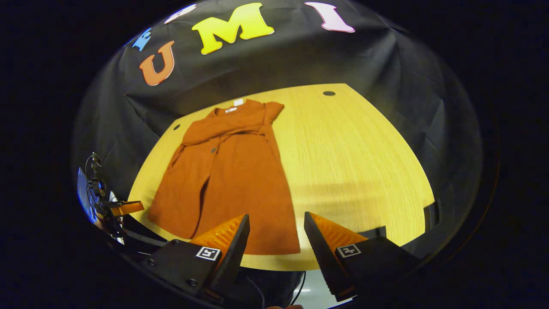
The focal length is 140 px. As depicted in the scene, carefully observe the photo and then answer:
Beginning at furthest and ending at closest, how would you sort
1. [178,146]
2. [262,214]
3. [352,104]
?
[178,146] → [352,104] → [262,214]

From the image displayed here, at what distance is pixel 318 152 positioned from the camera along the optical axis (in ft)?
1.036

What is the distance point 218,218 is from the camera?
9.79 inches

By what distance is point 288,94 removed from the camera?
22.66 inches

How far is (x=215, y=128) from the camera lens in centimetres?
46.4

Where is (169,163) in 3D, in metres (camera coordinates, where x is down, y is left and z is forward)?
(0.024, 0.398, 0.405)

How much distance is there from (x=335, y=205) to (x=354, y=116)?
1.079 ft

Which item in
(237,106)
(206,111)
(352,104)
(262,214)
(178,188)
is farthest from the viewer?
(206,111)

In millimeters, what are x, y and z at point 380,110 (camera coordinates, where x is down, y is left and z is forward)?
(-340, -655, 626)

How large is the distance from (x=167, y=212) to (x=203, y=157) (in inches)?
8.84

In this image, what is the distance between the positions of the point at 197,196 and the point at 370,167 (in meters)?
0.406

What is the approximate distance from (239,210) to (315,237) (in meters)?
0.195

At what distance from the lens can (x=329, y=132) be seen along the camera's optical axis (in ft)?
1.154

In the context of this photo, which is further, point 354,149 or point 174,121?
point 174,121

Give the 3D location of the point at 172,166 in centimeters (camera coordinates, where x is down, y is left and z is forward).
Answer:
(3.5, 37.2, 39.5)

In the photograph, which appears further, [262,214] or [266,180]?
[266,180]

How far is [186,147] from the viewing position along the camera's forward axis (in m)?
0.452

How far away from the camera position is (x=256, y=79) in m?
0.576

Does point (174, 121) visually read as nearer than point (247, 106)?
No

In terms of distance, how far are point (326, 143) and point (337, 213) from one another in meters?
0.194

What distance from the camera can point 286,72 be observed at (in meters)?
0.545

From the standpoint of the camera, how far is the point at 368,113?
0.374 m

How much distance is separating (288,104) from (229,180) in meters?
0.388
